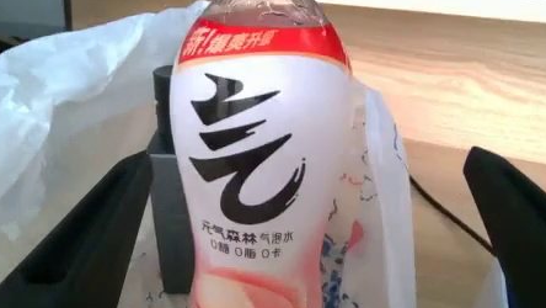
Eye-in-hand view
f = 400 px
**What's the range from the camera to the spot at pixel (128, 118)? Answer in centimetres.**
around 23.4 centimeters

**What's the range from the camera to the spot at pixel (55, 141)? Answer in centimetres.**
around 19.4 centimeters

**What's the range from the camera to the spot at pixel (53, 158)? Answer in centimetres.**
around 19.7 centimeters

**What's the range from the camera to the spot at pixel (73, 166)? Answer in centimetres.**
around 21.0 centimeters

